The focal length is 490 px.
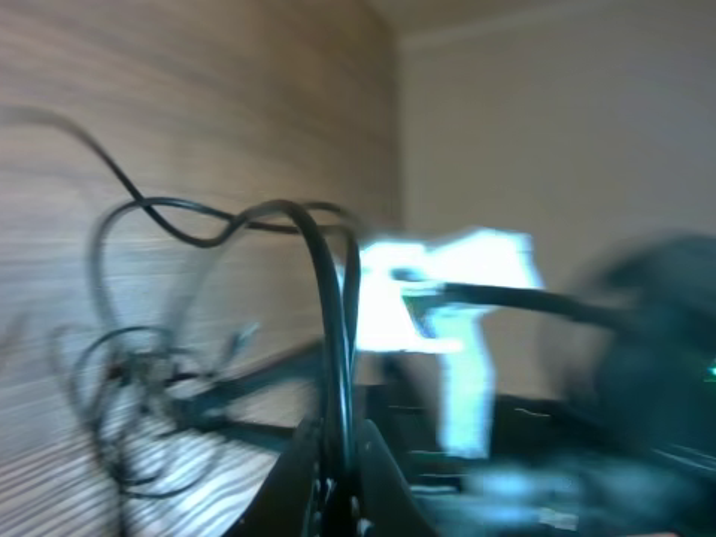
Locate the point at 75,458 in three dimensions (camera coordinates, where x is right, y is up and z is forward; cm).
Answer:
(-19.7, -13.2, 32.6)

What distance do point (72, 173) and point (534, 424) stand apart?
0.325 m

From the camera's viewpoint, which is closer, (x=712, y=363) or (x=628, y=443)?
(x=712, y=363)

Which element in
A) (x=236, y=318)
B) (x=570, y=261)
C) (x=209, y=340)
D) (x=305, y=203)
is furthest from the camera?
(x=570, y=261)

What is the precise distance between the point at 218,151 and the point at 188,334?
0.577 feet

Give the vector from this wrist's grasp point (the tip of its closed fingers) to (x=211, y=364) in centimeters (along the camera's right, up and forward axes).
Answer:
(-13.5, -5.7, 35.6)

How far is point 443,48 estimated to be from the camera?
887 millimetres

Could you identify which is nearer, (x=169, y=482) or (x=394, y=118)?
(x=169, y=482)

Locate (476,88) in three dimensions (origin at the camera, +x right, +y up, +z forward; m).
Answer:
(0.211, 0.321, 0.870)

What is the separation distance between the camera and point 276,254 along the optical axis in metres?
0.548

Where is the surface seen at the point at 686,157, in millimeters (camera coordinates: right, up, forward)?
(507, 172, 759)

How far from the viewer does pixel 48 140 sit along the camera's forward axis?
0.311 m

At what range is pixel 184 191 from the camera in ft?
1.384

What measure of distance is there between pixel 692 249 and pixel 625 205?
719 mm

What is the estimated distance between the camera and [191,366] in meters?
0.428

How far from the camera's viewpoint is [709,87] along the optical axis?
741mm

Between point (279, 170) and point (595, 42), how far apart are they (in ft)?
1.927

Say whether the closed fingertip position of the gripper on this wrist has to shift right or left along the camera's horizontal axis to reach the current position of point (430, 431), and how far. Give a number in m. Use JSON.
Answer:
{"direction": "right", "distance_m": 0.029}

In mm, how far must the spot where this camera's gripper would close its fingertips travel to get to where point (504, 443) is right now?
102

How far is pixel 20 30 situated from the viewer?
0.966 ft

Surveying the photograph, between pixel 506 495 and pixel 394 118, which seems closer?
pixel 506 495

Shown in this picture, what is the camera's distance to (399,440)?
0.529ft

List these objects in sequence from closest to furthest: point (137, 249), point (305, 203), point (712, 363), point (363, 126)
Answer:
point (712, 363) → point (137, 249) → point (305, 203) → point (363, 126)

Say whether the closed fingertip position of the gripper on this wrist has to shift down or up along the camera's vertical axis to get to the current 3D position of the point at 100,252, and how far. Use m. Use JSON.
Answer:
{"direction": "up", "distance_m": 0.045}

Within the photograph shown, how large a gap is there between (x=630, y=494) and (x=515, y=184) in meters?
0.744

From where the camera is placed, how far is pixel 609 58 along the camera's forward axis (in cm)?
78.6

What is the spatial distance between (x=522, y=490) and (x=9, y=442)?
298 mm
